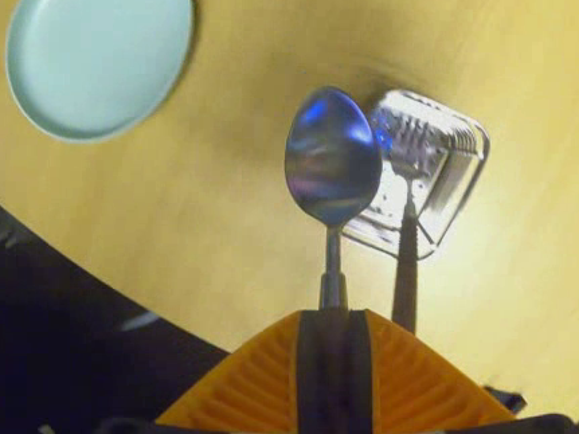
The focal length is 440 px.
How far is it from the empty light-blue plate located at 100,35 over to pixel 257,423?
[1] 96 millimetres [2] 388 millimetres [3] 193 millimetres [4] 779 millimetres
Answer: 2
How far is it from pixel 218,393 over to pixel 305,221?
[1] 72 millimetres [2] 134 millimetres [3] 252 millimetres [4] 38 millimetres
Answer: 3
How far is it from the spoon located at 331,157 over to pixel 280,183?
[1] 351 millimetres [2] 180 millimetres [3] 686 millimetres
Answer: 2
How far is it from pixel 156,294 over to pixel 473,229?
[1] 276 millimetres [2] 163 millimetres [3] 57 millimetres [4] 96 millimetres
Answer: 1
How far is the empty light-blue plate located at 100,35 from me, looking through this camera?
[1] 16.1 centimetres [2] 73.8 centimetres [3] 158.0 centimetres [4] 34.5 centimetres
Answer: 4
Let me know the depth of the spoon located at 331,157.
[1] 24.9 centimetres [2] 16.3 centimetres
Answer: 2
